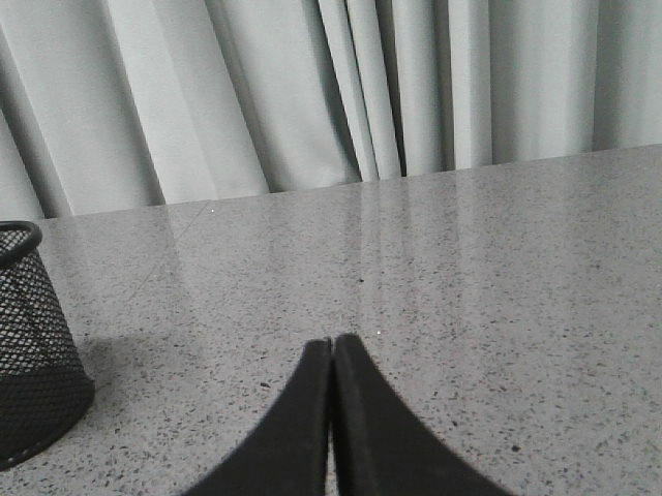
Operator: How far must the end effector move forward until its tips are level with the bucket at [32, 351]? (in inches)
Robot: Roughly 4.4 inches.
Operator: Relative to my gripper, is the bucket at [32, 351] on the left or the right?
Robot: It's left for the bucket at [32, 351].
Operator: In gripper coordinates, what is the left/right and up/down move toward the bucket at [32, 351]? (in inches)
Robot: Go 5.6 inches left and 2.6 inches down.
